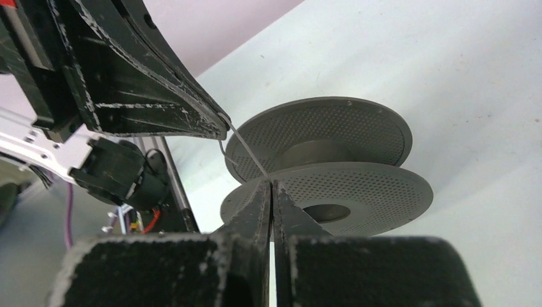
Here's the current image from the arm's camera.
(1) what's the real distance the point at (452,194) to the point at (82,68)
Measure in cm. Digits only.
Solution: 38.2
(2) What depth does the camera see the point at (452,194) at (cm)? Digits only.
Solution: 33.1
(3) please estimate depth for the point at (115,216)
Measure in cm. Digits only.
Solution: 51.5
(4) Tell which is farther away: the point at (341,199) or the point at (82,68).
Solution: point at (341,199)
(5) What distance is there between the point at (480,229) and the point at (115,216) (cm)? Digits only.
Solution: 57.1
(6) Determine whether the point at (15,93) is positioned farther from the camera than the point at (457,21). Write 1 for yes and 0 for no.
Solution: 0
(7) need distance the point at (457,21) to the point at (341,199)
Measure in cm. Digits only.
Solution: 43.3
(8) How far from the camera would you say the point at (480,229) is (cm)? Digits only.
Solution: 30.3
